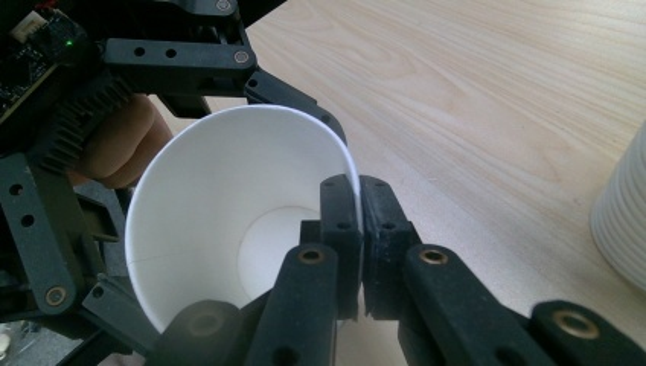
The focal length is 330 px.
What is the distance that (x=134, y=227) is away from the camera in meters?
0.080

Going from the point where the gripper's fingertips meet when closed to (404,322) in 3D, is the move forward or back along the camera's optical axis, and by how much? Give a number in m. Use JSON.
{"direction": "back", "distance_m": 0.035}

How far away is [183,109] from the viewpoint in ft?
0.497

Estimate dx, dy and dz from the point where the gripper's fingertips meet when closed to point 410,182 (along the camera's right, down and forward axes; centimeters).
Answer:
(4.7, -0.7, 9.9)

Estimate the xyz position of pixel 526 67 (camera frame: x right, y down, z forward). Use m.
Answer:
(0.143, -0.080, 0.231)

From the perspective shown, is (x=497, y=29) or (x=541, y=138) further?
(x=497, y=29)

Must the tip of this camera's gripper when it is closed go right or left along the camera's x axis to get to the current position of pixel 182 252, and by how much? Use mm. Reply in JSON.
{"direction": "left", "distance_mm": 49}

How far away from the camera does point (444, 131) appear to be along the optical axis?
224 millimetres

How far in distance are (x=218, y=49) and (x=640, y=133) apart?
157 millimetres

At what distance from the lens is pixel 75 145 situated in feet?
0.365

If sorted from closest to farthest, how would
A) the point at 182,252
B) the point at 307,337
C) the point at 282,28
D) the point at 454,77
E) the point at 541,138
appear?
the point at 307,337, the point at 182,252, the point at 541,138, the point at 454,77, the point at 282,28

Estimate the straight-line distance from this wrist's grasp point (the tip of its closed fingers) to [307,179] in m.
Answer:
0.020

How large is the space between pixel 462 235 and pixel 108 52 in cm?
18.0

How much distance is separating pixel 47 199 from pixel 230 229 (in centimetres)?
5.7

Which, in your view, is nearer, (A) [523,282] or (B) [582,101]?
(A) [523,282]

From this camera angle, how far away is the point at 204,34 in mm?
129

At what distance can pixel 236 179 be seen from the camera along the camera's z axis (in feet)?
0.367

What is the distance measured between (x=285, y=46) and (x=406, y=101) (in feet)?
0.556

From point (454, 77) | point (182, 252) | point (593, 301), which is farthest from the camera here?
point (454, 77)

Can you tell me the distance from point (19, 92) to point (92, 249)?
5.2 centimetres

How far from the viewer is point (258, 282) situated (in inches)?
5.65

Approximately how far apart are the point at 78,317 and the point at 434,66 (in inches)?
10.48

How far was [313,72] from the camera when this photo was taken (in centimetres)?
31.4

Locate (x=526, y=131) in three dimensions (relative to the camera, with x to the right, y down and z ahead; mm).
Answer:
(126, -31, 203)

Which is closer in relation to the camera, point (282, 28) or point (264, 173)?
point (264, 173)

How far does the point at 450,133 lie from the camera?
22.2 centimetres

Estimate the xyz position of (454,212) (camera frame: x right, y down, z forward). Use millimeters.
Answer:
(76, 17, 190)
